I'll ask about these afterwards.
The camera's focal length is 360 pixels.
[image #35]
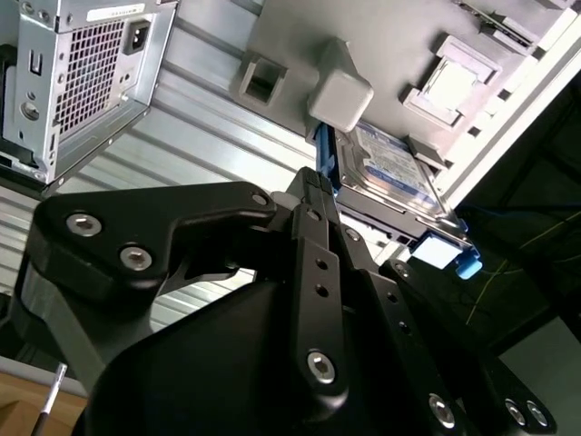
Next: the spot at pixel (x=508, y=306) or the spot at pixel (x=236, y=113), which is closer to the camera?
The spot at pixel (x=236, y=113).

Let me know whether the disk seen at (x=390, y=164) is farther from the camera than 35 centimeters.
No.

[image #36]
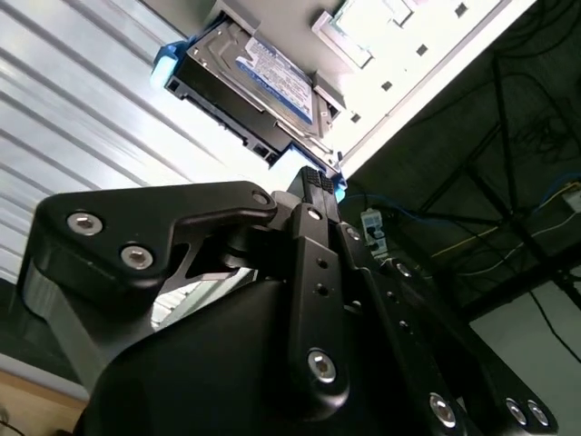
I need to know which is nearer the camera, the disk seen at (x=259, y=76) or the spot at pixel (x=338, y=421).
The spot at pixel (x=338, y=421).

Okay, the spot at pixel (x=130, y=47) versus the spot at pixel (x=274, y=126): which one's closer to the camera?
The spot at pixel (x=274, y=126).

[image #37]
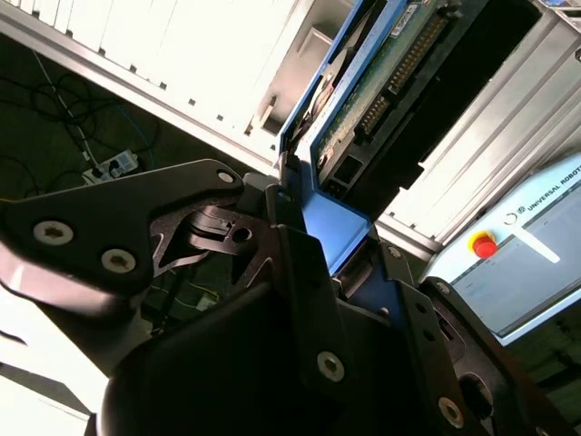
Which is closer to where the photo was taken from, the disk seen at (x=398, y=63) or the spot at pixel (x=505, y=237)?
The disk seen at (x=398, y=63).

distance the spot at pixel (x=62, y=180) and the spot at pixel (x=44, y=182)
8 centimeters.

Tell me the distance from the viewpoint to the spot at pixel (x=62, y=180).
144 centimeters.

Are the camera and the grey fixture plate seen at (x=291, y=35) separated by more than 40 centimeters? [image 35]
No.

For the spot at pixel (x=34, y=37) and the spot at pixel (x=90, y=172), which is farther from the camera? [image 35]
The spot at pixel (x=90, y=172).

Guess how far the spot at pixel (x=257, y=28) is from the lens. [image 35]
31 centimeters.

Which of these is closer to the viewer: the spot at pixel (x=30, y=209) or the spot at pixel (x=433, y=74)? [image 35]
The spot at pixel (x=433, y=74).

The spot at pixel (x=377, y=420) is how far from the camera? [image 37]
7 centimeters.

